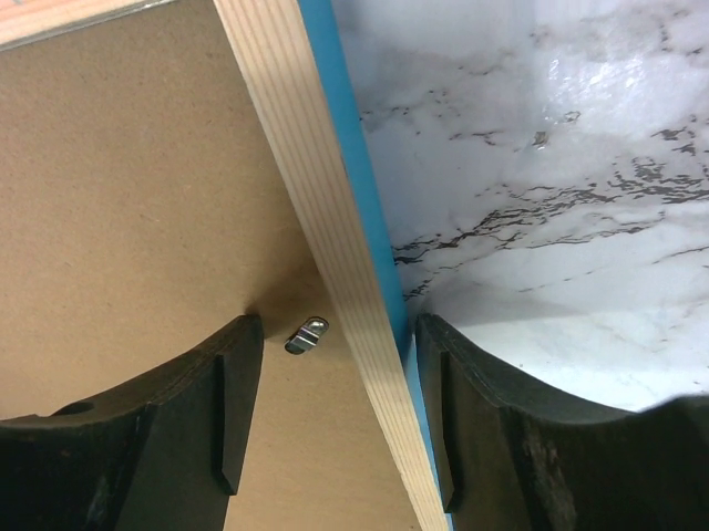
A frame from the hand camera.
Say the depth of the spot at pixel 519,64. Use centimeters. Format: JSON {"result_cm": 9.3}
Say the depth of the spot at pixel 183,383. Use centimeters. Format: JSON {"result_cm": 8.7}
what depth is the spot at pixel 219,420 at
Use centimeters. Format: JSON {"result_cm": 10.0}
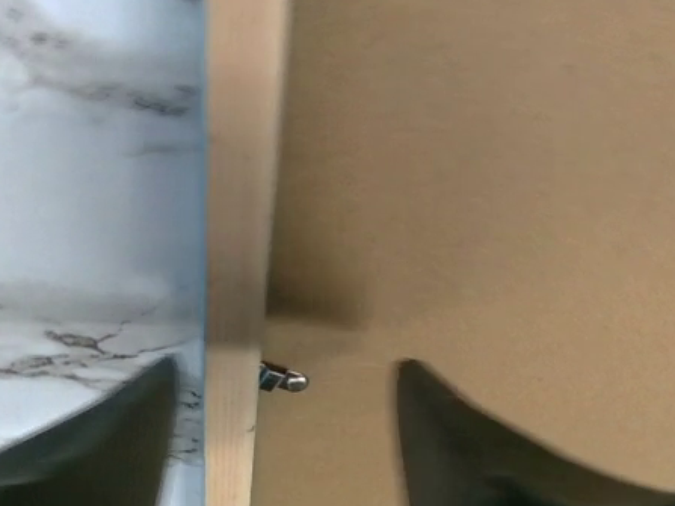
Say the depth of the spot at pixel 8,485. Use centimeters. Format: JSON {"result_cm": 6.8}
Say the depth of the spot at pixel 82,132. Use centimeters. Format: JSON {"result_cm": 12.7}
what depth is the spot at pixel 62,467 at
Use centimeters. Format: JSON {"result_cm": 7.7}
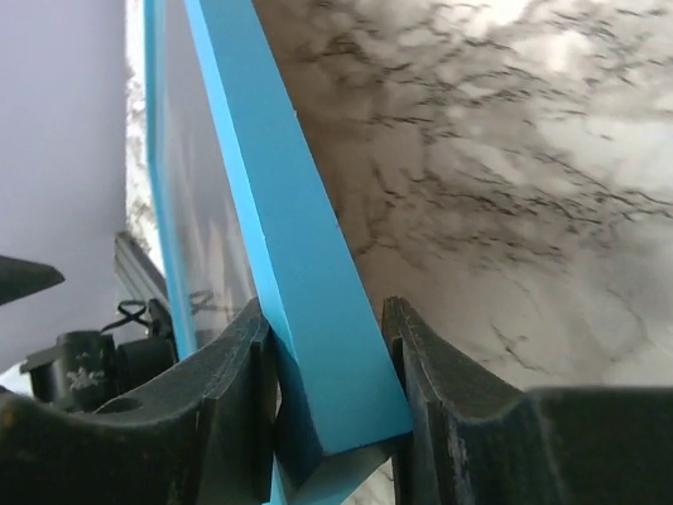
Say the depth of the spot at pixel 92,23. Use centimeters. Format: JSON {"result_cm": 66.8}
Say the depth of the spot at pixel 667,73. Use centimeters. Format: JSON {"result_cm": 16.0}
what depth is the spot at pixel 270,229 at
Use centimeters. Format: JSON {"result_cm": 12.3}
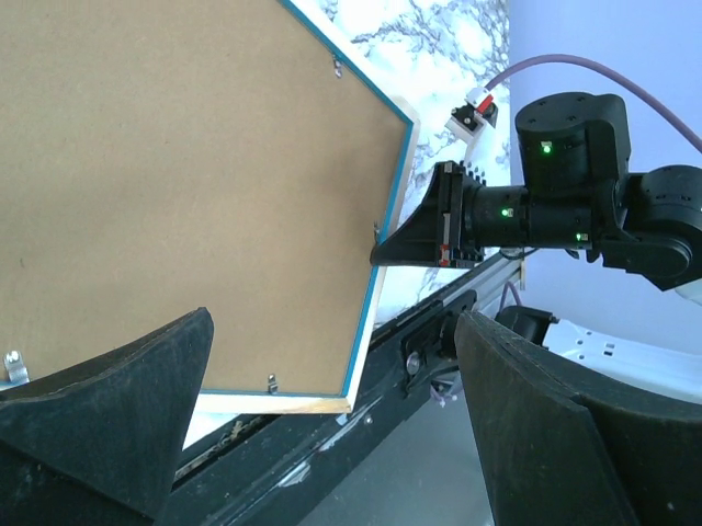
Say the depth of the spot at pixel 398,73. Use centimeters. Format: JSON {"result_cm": 48.0}
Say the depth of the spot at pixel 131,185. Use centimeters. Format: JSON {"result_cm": 27.6}
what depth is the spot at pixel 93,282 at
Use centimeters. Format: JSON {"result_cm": 26.5}
